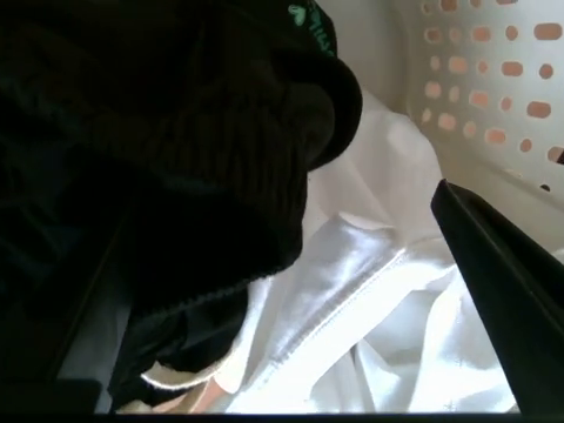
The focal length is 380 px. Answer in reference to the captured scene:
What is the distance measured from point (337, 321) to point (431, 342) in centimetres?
6.4

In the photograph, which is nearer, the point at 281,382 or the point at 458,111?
the point at 281,382

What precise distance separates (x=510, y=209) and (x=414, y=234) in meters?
0.194

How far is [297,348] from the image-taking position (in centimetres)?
21.4

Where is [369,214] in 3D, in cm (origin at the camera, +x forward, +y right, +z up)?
(24.8, 5.6, -0.2)

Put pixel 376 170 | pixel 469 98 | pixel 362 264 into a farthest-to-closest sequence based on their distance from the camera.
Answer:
pixel 469 98
pixel 376 170
pixel 362 264

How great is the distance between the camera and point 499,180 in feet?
1.244

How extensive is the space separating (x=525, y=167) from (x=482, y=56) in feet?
0.384

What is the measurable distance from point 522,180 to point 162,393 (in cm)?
35.5

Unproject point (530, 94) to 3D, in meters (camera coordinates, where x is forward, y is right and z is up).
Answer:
(0.353, 0.225, 0.106)

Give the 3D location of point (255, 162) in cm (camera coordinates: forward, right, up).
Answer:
(10.4, -0.7, 1.3)

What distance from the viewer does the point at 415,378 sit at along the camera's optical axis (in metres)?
0.238

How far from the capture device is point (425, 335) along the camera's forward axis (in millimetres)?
235

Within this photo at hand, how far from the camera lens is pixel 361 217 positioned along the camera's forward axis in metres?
0.237

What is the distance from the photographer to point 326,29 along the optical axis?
0.421 m

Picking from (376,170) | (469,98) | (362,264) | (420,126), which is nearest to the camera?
(362,264)

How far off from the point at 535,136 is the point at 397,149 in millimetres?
132

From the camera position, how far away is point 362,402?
254mm

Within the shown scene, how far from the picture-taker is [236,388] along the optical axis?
22.2 centimetres

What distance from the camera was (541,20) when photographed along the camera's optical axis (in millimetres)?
320

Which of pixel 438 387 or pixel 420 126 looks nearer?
pixel 438 387

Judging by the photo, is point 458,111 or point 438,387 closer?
point 438,387
